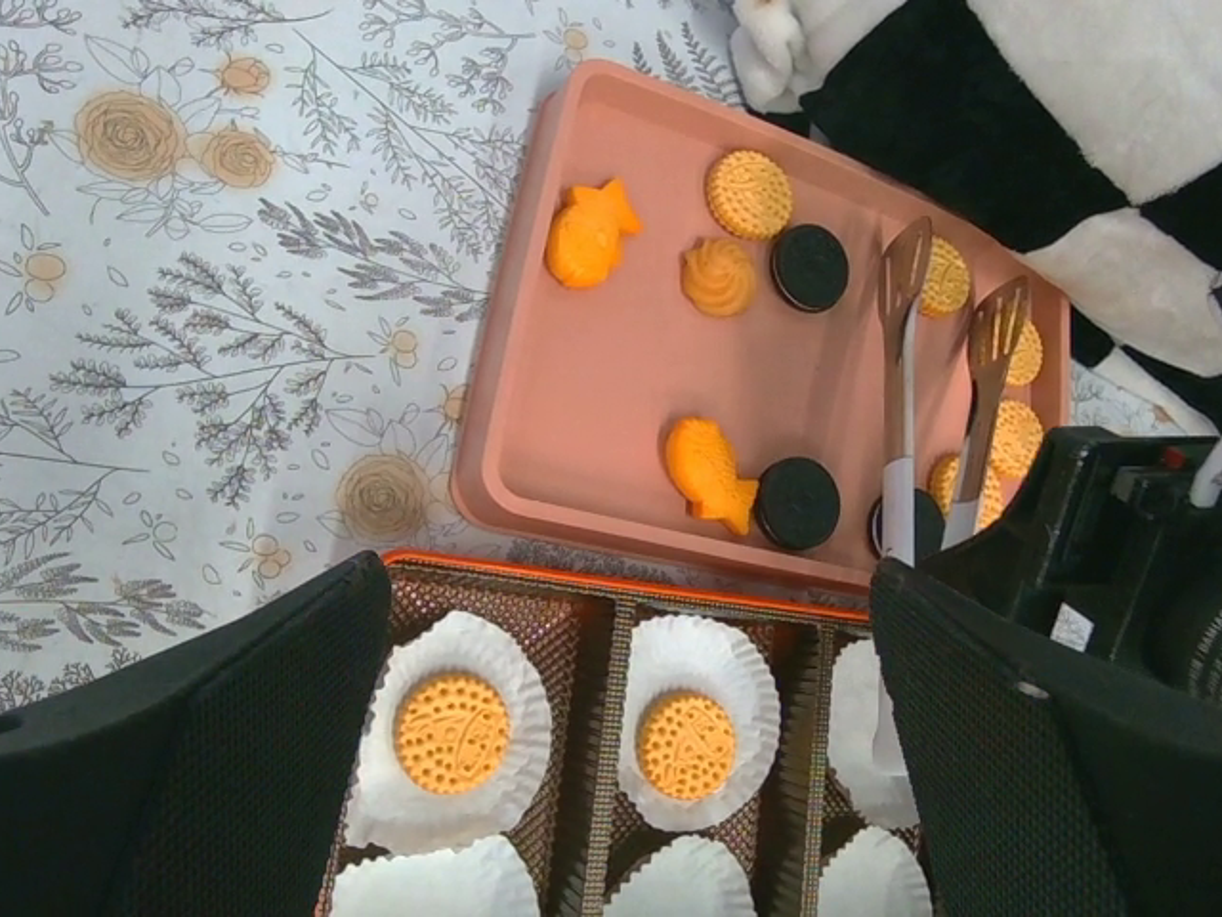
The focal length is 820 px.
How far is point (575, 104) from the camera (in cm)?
38.4
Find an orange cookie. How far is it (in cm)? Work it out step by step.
Pixel: (688, 734)
Edge pixels: (685, 692), (685, 799)
Apparent size = 799 - 692 = 107 px
Real size ≈ 4.8 cm
Distance = focal length × real size / apparent size = 820 × 4.8 / 107 = 36.8 cm
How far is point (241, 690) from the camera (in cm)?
9.3
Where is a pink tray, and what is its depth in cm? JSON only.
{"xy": [602, 362], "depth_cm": 39.2}
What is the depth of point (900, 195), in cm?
46.1
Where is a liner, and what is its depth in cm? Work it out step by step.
Pixel: (692, 654)
Edge pixels: (691, 830), (710, 621)
Apparent size = √((710 - 691)² + (830 - 621)²) = 210 px
Real size ≈ 9.6 cm
Distance = focal length × real size / apparent size = 820 × 9.6 / 210 = 37.5 cm
